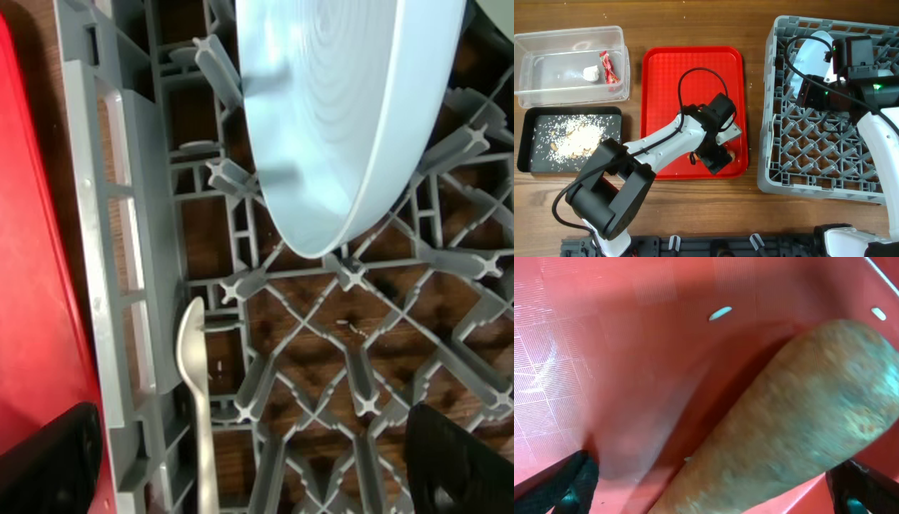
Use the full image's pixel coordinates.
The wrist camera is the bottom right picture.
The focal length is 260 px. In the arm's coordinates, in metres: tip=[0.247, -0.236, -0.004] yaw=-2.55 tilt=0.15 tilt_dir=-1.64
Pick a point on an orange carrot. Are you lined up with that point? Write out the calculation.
Orange carrot: pixel (798, 419)
Spot straight below the gripper: (708, 463)
Error right in the image ≈ 0.023 m
Error up in the image ≈ 0.027 m
Image right, in the arm's axes = (cos(yaw), sin(yaw)) = (cos(-2.55), sin(-2.55)) = (-0.830, -0.558)
Image up, in the arm's axes = (-sin(yaw), cos(yaw)) = (0.558, -0.830)
Move = error right * image right + error up * image up = 0.023 * (-0.830, -0.558) + 0.027 * (0.558, -0.830) = (-0.004, -0.035) m
New position = tip + move = (0.247, -0.236) + (-0.004, -0.035) = (0.243, -0.271) m
Length of the move = sqrt((-0.004)^2 + (-0.035)^2) = 0.035 m
Lined up (within 0.02 m)? 0.035 >= 0.02, so no
